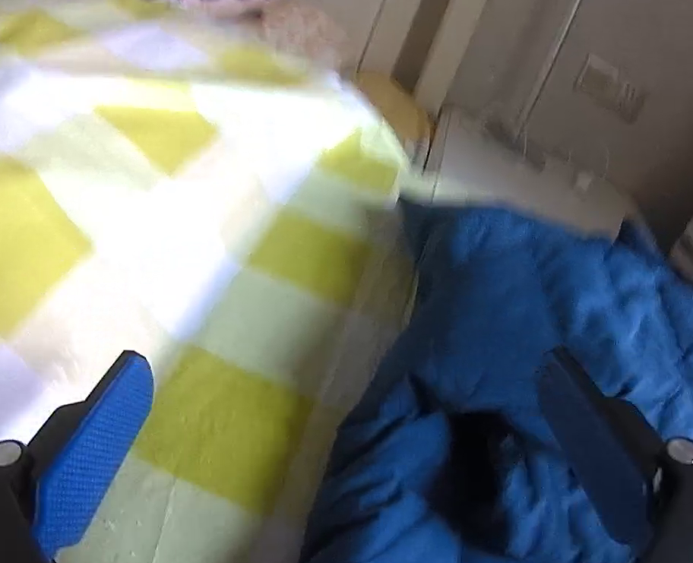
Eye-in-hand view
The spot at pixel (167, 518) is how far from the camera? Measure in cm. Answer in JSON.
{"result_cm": 13}

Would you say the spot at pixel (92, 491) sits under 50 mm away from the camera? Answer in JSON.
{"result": false}

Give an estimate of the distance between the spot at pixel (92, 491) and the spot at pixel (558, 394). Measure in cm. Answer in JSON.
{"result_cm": 10}

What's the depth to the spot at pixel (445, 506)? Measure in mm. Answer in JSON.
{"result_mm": 145}

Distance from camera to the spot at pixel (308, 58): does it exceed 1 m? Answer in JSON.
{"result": false}

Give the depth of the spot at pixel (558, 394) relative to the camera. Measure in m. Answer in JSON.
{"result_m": 0.10}

